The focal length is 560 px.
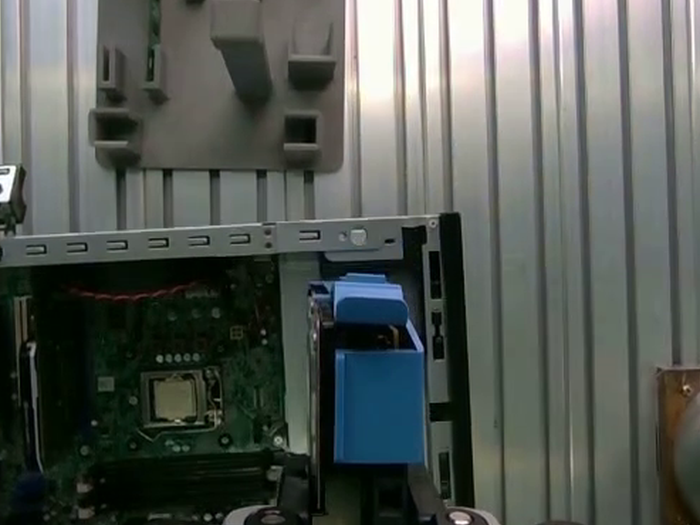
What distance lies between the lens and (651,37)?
498 mm

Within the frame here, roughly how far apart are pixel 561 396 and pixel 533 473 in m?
0.071

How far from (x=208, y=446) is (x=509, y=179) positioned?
1.106 feet

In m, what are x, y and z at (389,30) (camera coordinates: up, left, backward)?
(0.200, -0.034, -0.480)

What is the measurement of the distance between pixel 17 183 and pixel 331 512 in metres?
0.304

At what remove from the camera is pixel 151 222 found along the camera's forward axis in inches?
18.25

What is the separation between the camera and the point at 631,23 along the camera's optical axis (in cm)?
49.7

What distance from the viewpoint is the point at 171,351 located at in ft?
1.469

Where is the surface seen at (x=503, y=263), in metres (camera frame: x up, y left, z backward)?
(0.000, -0.131, -0.489)

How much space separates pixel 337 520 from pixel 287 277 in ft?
0.644

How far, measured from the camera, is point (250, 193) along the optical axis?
18.53 inches

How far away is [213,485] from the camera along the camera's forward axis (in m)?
0.450

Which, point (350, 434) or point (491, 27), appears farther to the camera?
point (491, 27)

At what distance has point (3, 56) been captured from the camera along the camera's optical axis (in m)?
0.453

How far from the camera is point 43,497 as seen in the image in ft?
1.442

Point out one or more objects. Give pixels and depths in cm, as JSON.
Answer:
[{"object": "motherboard", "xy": [173, 373], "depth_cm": 44.4}]

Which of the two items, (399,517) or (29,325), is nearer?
(399,517)

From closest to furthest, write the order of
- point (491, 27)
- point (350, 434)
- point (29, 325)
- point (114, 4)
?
point (350, 434)
point (29, 325)
point (114, 4)
point (491, 27)
